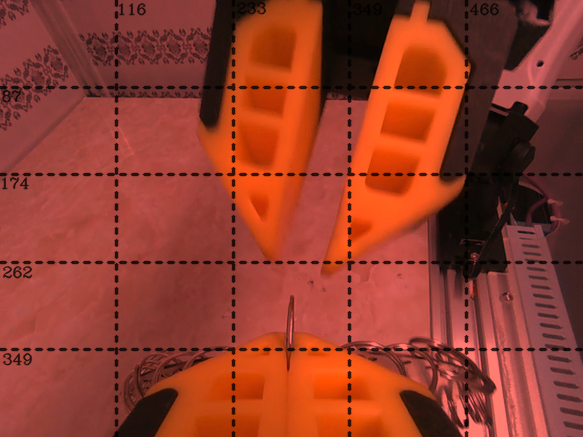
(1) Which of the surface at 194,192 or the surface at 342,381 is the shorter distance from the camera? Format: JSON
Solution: {"value": "surface at 342,381"}
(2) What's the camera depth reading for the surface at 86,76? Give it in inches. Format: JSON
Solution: {"value_in": 31.7}
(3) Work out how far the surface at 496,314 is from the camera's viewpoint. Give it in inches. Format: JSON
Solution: {"value_in": 14.2}
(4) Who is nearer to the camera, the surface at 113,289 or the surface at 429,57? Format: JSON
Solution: {"value": "surface at 429,57"}
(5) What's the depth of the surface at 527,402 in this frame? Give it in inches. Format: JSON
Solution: {"value_in": 12.1}
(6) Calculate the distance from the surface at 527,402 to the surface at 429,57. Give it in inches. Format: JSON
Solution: {"value_in": 13.7}
